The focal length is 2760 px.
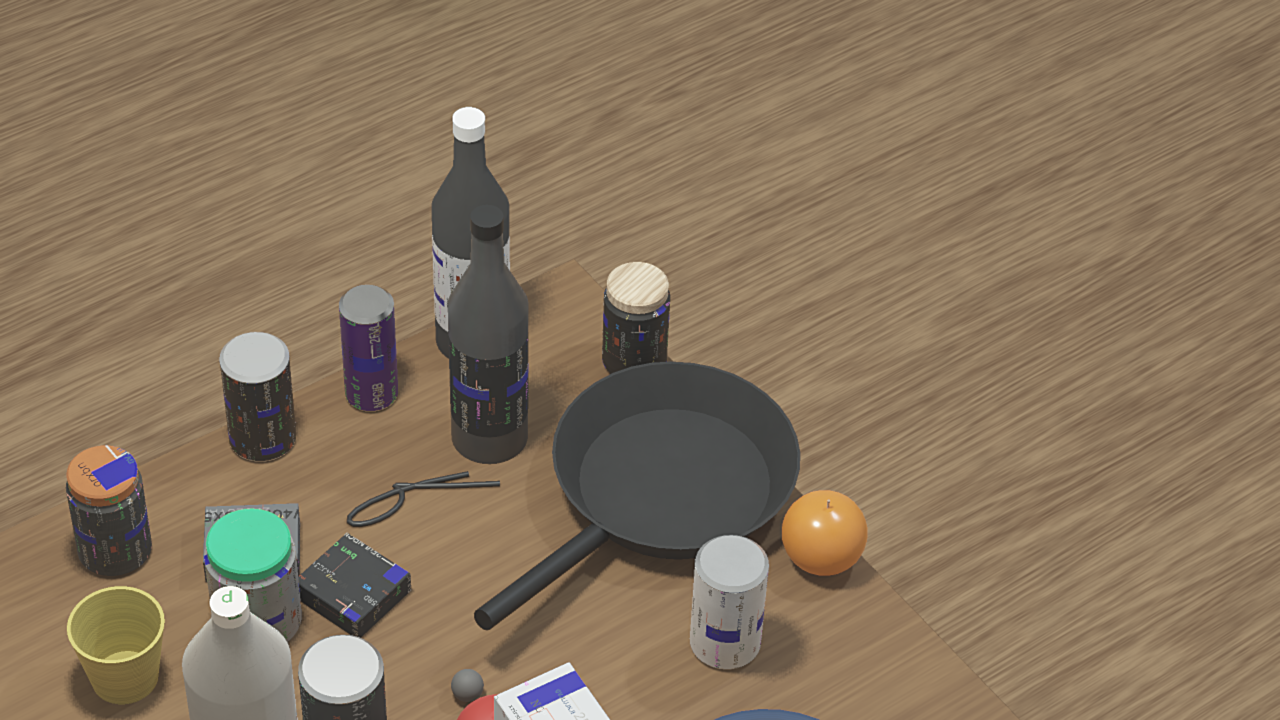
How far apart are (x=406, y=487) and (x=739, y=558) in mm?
376

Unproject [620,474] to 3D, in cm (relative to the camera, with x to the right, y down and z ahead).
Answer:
(-1.9, 11.2, 269.2)

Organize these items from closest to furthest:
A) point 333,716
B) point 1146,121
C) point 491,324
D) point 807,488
point 333,716 < point 491,324 < point 807,488 < point 1146,121

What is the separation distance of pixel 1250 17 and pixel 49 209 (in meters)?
2.015

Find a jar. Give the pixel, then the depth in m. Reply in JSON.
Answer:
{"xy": [108, 510], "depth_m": 2.519}

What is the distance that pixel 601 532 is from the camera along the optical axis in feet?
8.500

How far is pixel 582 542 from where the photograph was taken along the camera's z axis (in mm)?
2574

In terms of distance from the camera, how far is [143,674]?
8.080 feet

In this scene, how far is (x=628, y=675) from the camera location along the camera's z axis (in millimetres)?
2532

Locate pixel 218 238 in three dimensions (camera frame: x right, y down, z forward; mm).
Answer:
(-645, -186, 4221)

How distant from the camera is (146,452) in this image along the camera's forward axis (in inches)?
154.42

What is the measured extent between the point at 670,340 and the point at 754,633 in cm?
161.7

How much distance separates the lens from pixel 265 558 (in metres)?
2.459

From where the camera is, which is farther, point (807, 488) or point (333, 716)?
point (807, 488)

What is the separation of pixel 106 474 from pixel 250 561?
174 mm

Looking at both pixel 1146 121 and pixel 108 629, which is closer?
pixel 108 629

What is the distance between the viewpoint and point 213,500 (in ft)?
8.723

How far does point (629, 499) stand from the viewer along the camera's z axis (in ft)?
8.762
